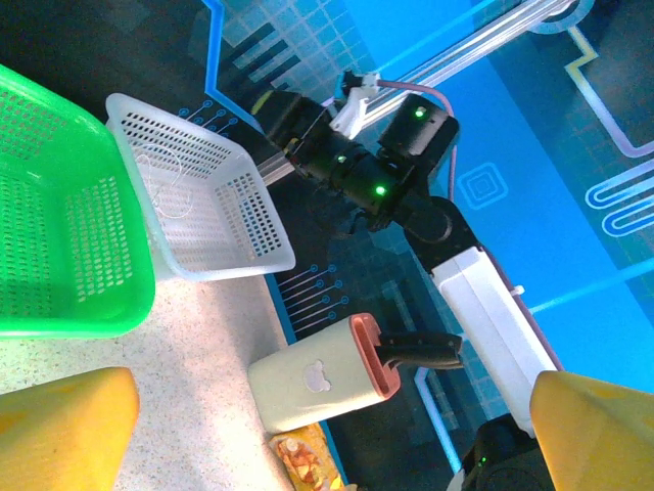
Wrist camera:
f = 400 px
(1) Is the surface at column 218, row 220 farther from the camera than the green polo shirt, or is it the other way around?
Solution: I can't spot any green polo shirt.
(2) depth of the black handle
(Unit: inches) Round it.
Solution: The camera is 24in from the black handle.
